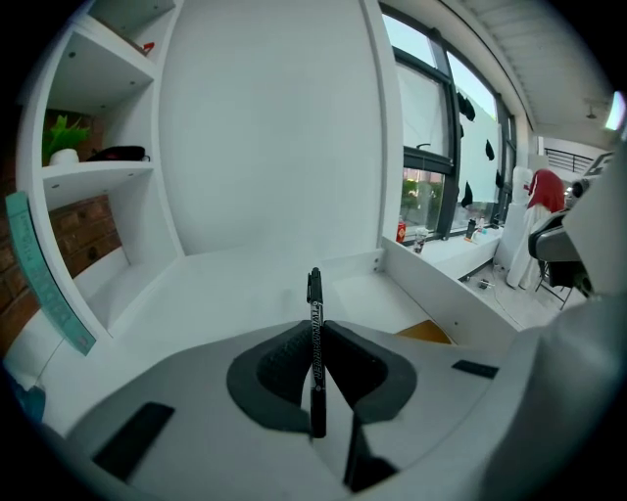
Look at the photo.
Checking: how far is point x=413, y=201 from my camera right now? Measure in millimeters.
It's roughly 1047 millimeters from the lens.
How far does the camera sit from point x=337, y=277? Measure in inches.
Looks like 16.6 inches.
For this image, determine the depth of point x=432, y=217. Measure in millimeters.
The camera is 1189 millimeters from point x=432, y=217.
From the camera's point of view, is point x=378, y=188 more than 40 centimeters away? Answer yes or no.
Yes.
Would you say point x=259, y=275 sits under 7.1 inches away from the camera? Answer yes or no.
No.
